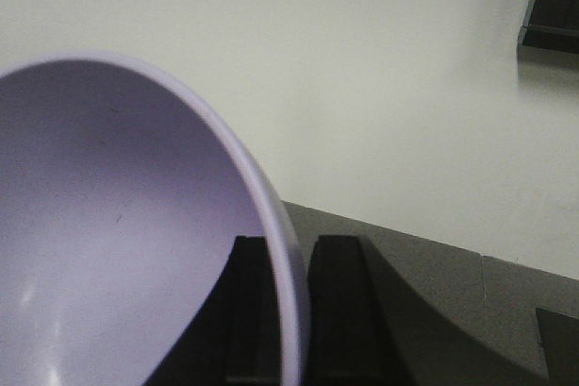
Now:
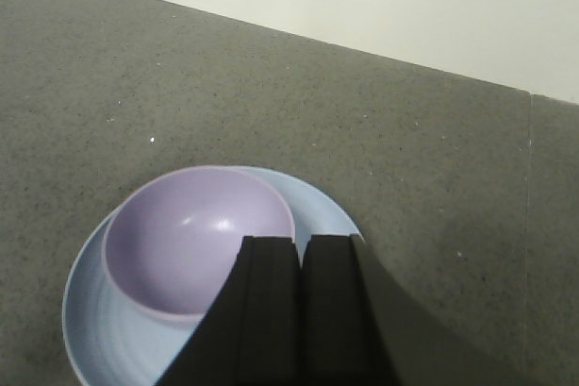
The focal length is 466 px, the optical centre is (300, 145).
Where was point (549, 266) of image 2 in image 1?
out of view
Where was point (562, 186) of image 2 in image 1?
[516, 335]
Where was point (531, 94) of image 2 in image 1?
[481, 256]
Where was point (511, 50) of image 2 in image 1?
[460, 217]
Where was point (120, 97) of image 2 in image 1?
hidden
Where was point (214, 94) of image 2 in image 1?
hidden
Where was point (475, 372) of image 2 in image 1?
on the gripper
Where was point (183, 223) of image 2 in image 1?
hidden
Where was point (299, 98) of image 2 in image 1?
hidden
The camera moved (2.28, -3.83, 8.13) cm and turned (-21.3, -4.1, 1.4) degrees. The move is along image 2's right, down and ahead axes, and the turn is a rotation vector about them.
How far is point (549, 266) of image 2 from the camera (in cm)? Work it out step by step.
In image 1: out of view, so can't triangulate
Depth by eye ~ 41.1 cm
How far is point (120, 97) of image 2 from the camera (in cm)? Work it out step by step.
In image 1: hidden, so can't triangulate
Depth by eye ~ 54.7 cm
